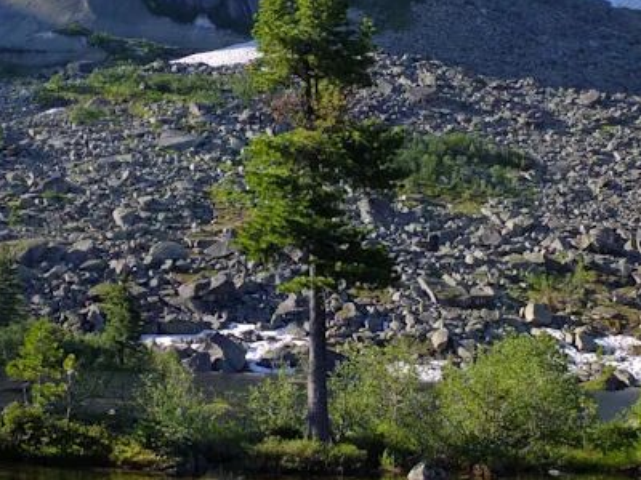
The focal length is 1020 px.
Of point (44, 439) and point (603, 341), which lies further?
point (603, 341)

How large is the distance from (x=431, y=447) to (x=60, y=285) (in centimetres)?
3551

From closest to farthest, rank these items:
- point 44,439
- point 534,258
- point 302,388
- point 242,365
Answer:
point 44,439
point 302,388
point 242,365
point 534,258

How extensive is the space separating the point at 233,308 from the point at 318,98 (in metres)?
32.9

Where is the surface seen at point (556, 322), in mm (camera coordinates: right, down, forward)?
(13294, 4543, 58933)

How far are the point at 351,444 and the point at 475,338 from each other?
86.8 ft

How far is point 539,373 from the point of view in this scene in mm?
31556

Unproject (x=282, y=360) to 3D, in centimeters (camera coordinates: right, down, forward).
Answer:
(-193, 594, 5151)

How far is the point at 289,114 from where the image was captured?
2852cm

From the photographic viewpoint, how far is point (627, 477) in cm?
3014

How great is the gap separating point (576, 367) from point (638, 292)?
576 inches

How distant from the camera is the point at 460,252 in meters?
69.0

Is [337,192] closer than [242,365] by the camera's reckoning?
Yes

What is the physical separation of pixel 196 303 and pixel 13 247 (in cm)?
1361

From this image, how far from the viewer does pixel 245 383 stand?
4588 centimetres

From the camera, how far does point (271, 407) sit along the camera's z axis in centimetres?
3108

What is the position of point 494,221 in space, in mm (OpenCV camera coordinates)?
(12392, -1427, 73747)

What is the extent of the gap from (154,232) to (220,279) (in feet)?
31.2

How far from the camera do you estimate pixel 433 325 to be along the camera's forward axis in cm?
5695

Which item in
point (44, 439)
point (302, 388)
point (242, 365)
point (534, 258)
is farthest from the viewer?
point (534, 258)

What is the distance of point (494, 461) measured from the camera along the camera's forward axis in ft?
97.8

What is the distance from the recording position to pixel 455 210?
76379 millimetres

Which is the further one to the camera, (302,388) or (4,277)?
(4,277)
